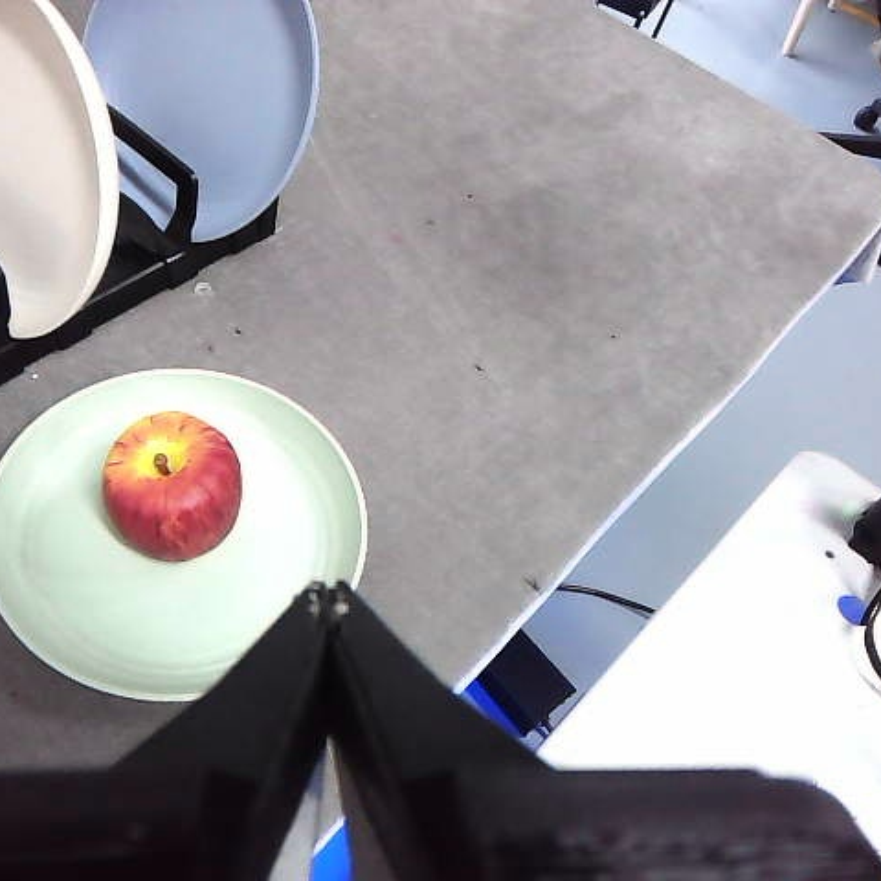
When the apple is dragged toward the photo's centre, which side of it leads, left or right? -> right
In a right-to-left scan of the image, is the plate at pixel (133, 624) met before or after the midpoint? -> after
If the image were cropped to keep only x < width / 2, would the apple be cut out? -> no
If the plate at pixel (133, 624) gets towed away from the middle of the image, which side goes last, left or right? -> right
